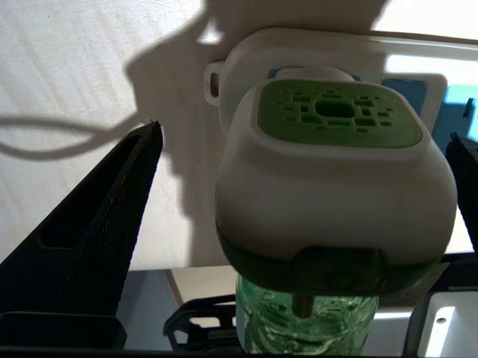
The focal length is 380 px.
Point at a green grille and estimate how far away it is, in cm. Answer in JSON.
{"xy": [313, 112], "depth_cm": 8.5}
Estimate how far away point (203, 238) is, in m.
0.22
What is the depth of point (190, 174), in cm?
19.3
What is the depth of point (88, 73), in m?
0.16
